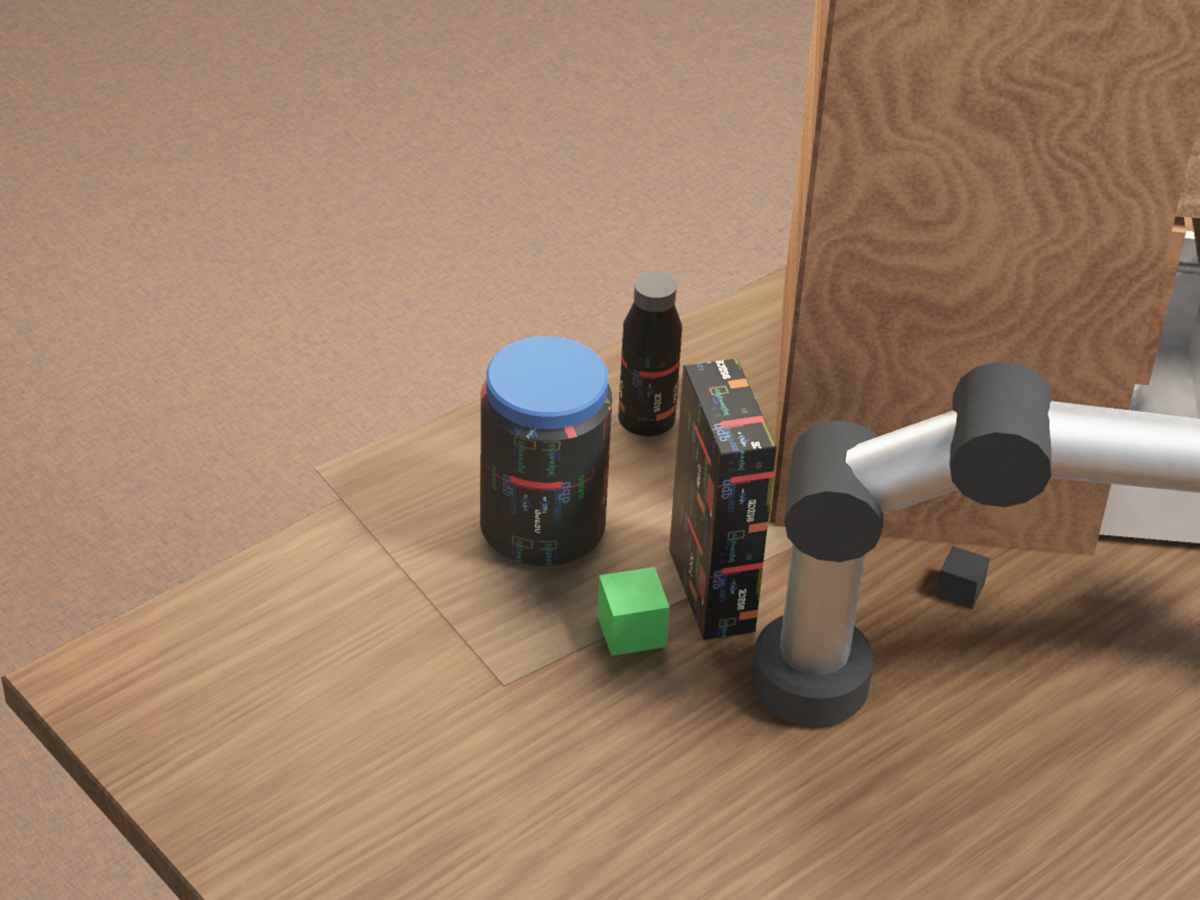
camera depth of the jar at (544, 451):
1.6 meters
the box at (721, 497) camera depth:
1.6 meters
